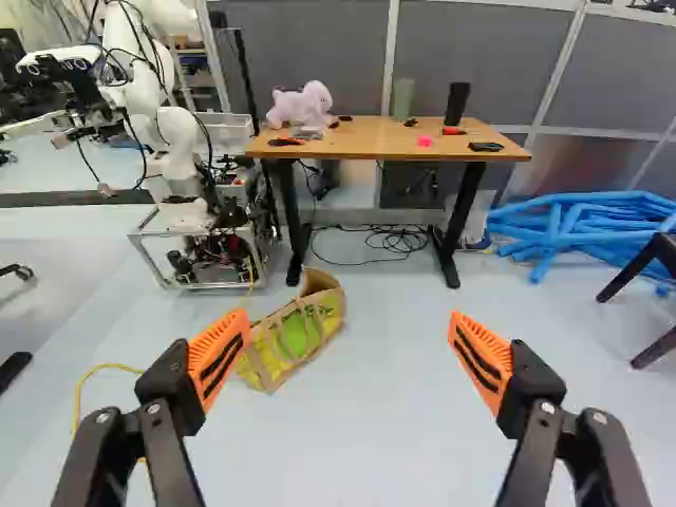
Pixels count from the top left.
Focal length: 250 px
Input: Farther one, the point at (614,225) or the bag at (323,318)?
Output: That would be the point at (614,225).
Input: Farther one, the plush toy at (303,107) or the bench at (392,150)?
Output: That would be the plush toy.
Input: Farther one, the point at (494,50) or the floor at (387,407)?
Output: That would be the point at (494,50).
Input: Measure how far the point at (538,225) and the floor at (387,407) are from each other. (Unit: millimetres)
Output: About 1538 mm.
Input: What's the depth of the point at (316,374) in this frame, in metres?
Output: I'd estimate 1.009 m.
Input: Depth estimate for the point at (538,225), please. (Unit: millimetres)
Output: Roughly 1641 mm from the viewpoint.
